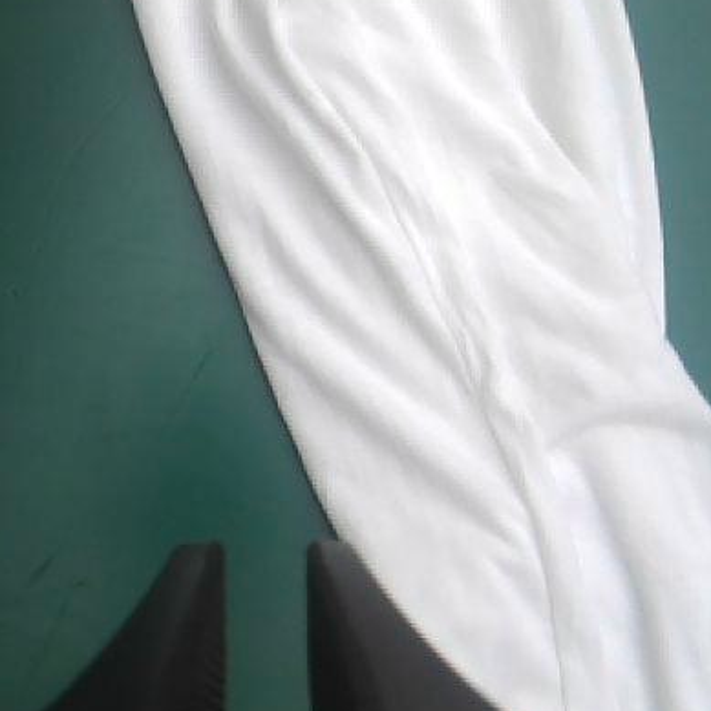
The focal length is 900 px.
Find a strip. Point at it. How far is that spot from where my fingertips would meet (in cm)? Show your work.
Where the fingertips would meet: pixel (256, 607), depth ≈ 12.2 cm
Strip: pixel (468, 339), depth ≈ 30.4 cm
Ahead = object depth - fingertip depth = 30.4 - 12.2 = 18.2 cm
Right of the fingertips ≈ 7.3 cm
Down from the fingertips ≈ -4.3 cm
Distance = √(ahead² + right² + down²) = √(18.2² + 7.3² + (-4.3)²) = 20.1 cm
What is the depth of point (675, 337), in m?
0.31
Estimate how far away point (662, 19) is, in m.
0.31
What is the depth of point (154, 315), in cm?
29.9
